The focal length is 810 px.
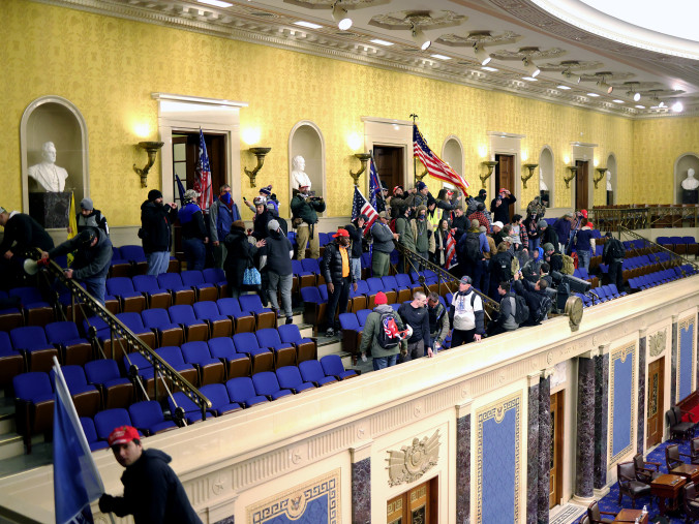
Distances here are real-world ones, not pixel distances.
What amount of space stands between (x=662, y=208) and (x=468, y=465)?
17.9 m

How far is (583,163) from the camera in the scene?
27.1 m

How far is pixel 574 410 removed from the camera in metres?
16.2

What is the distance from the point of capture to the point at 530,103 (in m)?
23.5

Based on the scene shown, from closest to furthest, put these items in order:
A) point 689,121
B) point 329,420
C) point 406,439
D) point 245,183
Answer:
point 329,420 → point 406,439 → point 245,183 → point 689,121

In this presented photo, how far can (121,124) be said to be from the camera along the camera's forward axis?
12.8 meters

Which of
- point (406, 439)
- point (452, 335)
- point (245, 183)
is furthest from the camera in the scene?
point (245, 183)

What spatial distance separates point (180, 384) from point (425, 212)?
7.28m

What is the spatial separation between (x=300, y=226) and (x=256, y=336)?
3767 mm

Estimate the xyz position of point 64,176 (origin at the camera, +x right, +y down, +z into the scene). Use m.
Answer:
(-4.30, -1.29, 12.22)

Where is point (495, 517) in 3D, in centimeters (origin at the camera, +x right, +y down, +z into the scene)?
(231, 403, 1277)

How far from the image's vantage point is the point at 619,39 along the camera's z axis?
56.0 feet

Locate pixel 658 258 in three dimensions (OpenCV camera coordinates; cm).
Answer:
(885, -9, 2318)

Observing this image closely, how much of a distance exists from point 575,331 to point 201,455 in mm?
9053

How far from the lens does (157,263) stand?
1111cm

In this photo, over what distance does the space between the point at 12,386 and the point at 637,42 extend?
15.0 metres

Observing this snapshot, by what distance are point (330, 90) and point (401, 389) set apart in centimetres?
832

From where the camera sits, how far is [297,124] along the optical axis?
51.9 feet

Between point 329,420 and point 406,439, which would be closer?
point 329,420

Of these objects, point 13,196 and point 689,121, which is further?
point 689,121

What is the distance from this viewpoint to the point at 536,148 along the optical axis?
935 inches

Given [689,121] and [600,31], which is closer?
[600,31]

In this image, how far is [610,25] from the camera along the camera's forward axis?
55.0 ft
